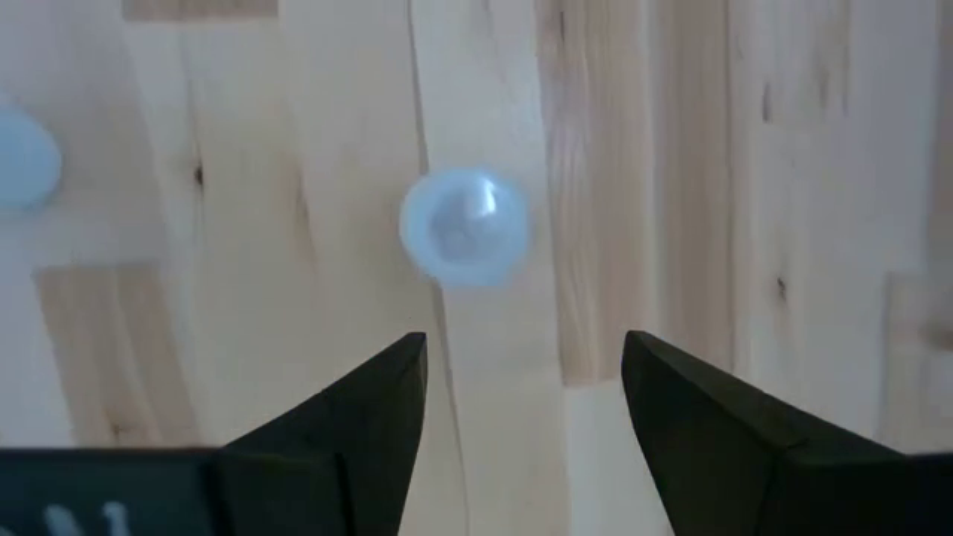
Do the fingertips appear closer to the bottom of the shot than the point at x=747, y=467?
no
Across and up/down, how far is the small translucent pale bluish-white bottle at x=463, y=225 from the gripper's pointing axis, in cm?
1.5 cm to the left, 2.4 cm up
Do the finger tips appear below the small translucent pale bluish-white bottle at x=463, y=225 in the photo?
yes
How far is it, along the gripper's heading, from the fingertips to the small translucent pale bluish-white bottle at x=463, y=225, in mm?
21 mm
